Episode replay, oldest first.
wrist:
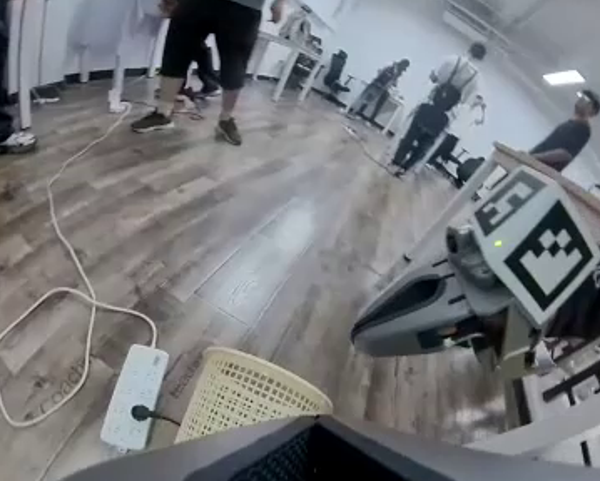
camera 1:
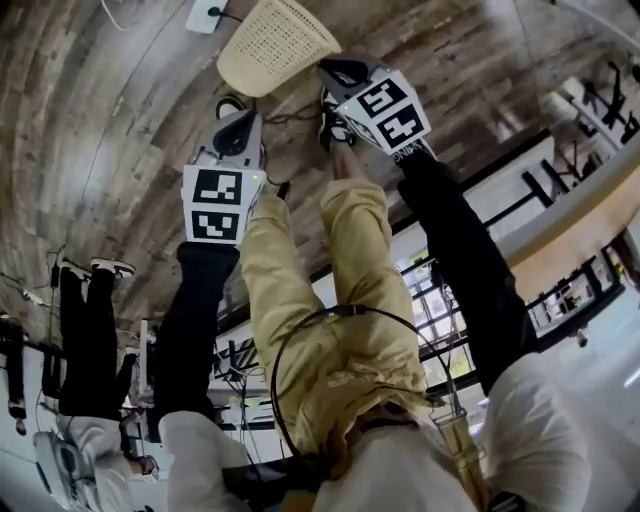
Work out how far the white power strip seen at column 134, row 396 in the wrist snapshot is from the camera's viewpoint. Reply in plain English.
The white power strip seen at column 134, row 396 in the wrist snapshot sits about 40.8 cm away.

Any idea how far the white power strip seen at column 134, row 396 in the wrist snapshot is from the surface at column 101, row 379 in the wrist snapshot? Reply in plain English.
About 10.2 cm.

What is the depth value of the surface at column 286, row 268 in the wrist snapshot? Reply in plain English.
Looks like 93.9 cm.

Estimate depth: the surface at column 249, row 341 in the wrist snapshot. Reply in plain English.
Close to 64.8 cm.

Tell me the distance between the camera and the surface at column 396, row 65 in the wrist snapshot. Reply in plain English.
Approximately 460.1 cm.

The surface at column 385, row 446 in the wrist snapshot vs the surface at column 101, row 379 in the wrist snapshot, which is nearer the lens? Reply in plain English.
The surface at column 385, row 446 in the wrist snapshot is closer to the camera.

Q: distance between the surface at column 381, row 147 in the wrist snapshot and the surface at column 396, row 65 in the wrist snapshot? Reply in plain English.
They're about 228.0 cm apart.

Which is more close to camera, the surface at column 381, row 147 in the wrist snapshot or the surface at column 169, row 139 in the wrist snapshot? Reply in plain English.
The surface at column 169, row 139 in the wrist snapshot sits closer.

